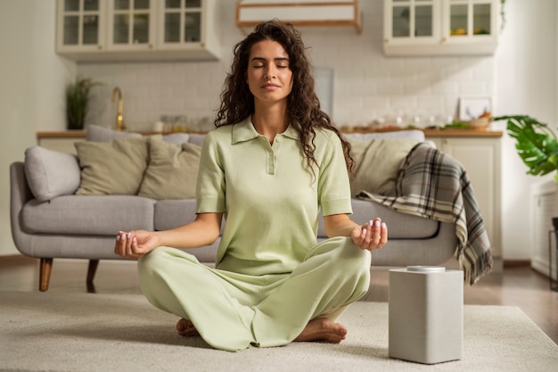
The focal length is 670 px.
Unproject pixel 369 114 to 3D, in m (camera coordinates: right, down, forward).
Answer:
(0.75, -0.59, 5.51)

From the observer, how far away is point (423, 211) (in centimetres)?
289

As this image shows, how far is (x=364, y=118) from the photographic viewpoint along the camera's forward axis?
18.1 ft

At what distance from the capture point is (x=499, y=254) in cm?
468

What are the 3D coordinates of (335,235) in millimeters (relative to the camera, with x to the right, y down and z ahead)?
(156, 135, 1847)

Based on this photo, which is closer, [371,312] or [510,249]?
[371,312]

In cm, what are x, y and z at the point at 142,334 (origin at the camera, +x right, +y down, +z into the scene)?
(-39, 43, 192)

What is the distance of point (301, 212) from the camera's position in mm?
1862

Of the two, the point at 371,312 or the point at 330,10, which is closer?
the point at 371,312

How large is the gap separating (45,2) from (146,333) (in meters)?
4.29

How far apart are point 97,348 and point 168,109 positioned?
426cm

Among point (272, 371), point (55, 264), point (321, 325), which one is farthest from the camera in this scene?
point (55, 264)

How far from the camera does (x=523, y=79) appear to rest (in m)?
5.26

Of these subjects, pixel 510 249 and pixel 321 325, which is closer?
pixel 321 325

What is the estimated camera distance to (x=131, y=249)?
1.60m

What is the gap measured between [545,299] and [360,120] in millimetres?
2644

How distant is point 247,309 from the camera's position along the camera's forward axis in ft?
5.76

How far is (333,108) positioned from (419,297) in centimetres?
409

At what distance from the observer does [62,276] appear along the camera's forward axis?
4000 mm

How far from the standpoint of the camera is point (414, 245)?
115 inches

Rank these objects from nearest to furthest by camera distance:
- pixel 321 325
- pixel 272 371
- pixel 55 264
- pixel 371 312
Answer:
pixel 272 371 < pixel 321 325 < pixel 371 312 < pixel 55 264

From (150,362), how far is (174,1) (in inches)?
175

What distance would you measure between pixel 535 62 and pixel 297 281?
421cm
